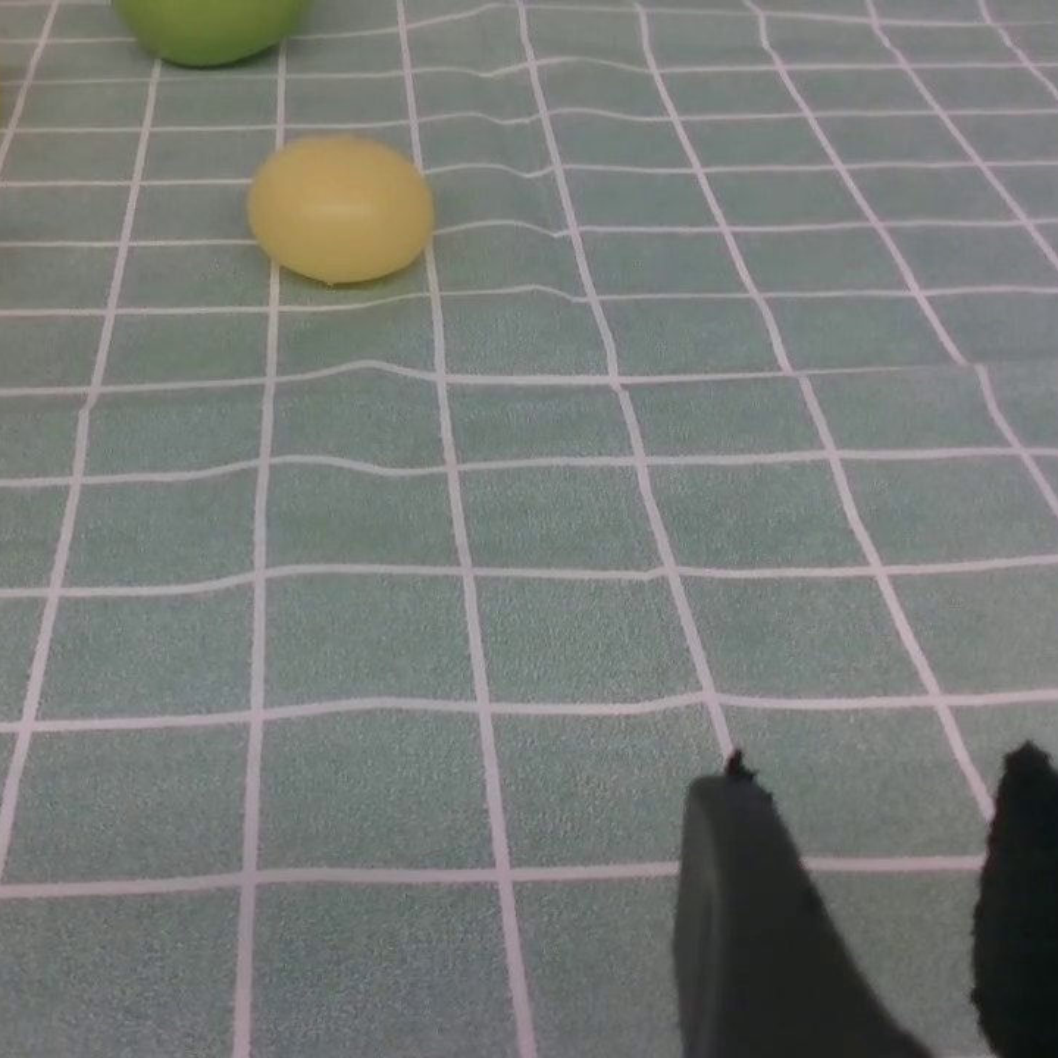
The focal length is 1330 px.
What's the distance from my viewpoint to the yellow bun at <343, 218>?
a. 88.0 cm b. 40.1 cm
b
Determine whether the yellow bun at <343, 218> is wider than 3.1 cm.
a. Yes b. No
a
